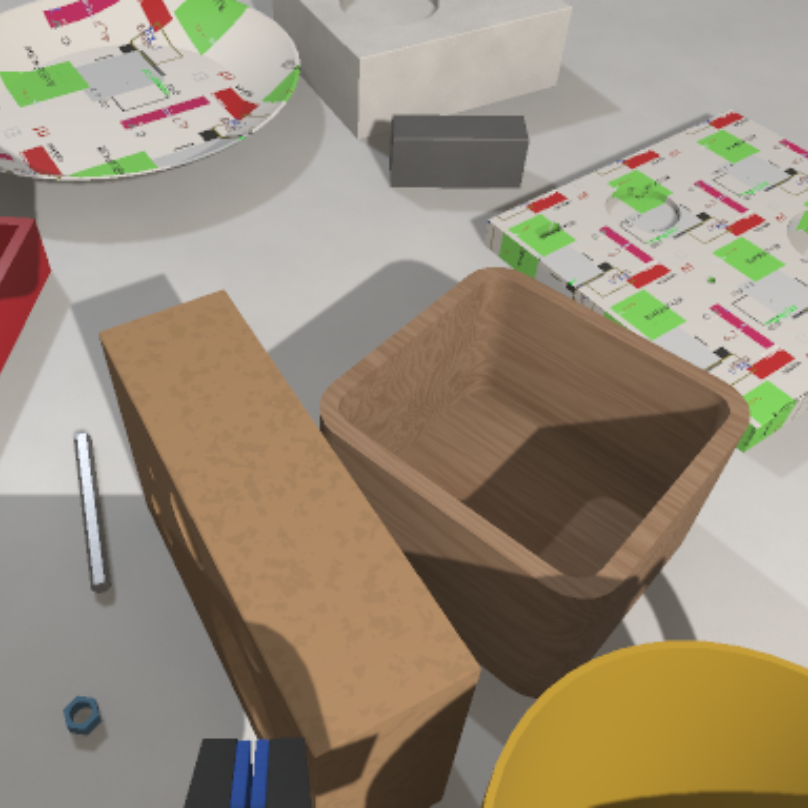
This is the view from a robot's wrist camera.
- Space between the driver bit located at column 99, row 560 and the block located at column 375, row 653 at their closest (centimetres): 1.6
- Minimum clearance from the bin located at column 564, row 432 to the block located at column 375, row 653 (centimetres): 1.2
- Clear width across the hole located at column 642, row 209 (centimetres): 3.4
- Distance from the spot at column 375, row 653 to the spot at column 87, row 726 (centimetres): 11.7
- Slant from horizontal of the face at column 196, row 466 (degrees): 0
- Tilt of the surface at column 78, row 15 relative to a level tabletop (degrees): 34
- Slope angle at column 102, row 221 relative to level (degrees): 0
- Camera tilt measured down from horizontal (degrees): 49
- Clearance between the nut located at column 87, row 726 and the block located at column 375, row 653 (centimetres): 3.9
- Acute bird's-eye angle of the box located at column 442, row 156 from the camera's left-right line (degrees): 2
